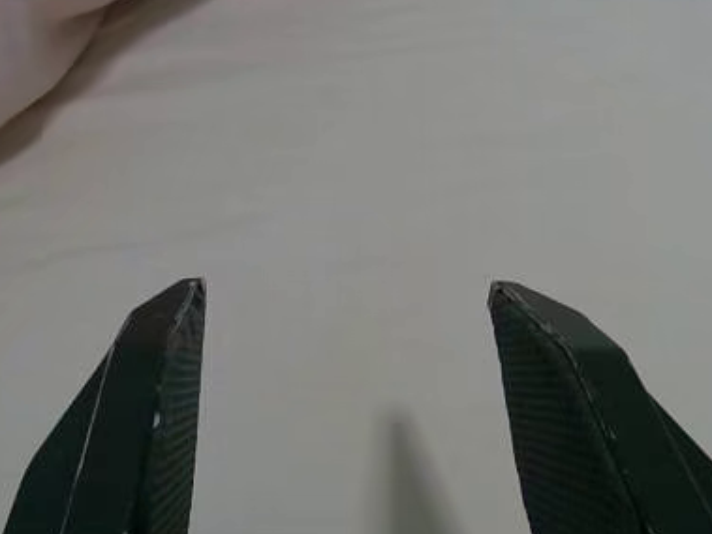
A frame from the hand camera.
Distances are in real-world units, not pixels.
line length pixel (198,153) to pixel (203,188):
1.5 centimetres
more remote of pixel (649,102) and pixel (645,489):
pixel (649,102)
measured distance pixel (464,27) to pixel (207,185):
11.0 centimetres
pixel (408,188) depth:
21.7 centimetres
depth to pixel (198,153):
23.0 centimetres
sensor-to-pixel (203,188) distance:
22.2 centimetres
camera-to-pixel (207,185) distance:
22.2 centimetres
